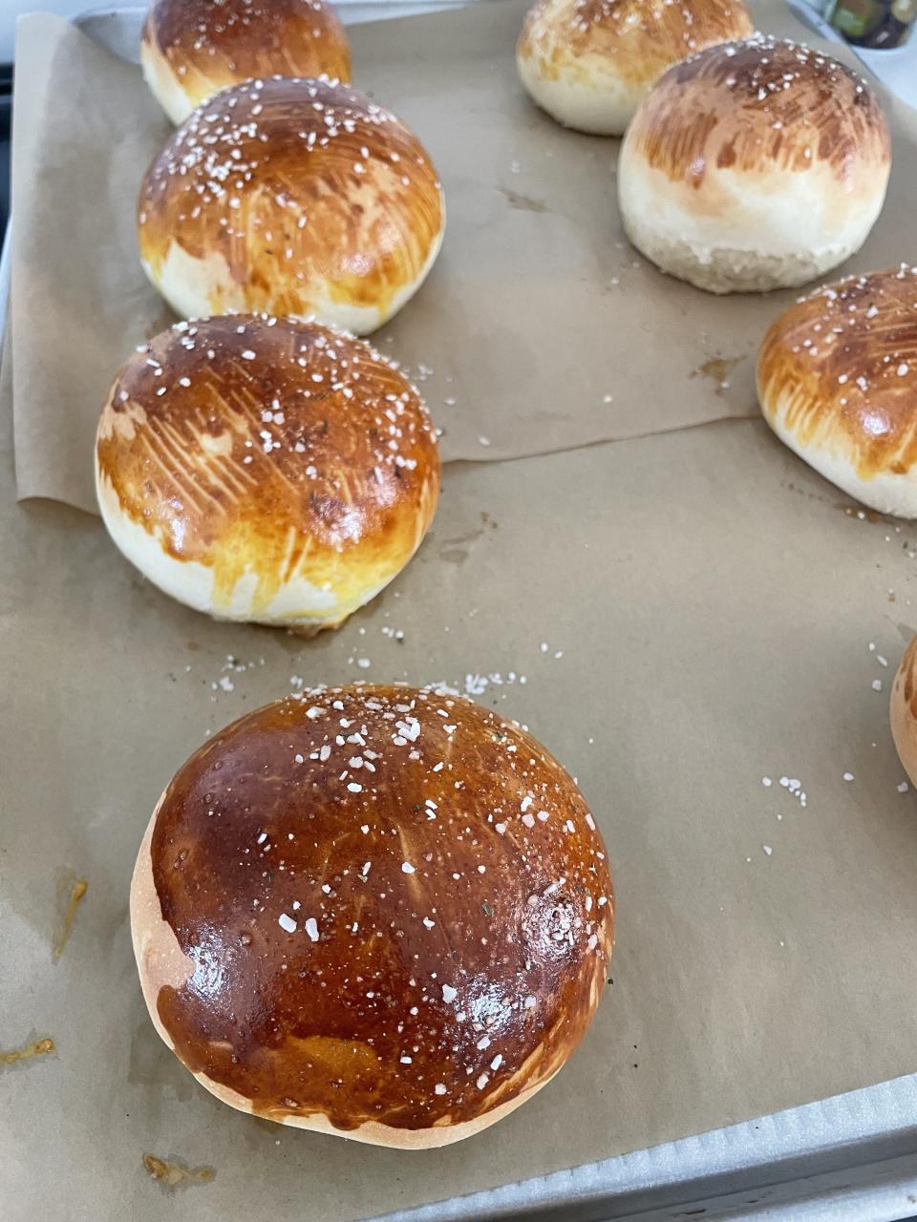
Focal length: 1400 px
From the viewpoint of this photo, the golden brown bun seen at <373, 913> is 292 millimetres away.
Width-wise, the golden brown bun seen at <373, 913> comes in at 103 millimetres.
